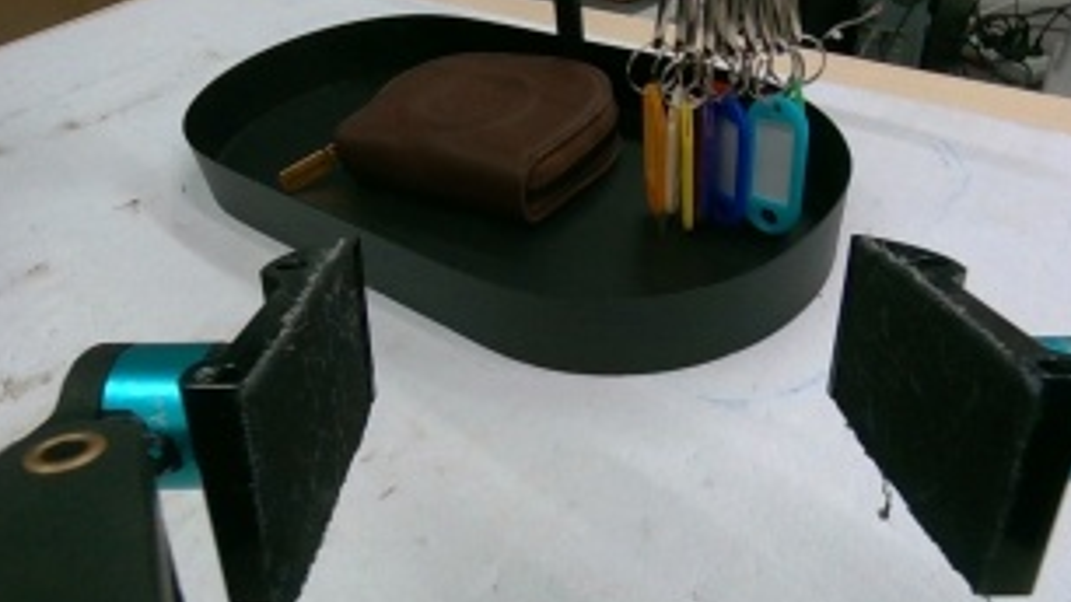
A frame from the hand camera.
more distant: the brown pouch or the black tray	The brown pouch.
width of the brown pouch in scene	4.2 inches.
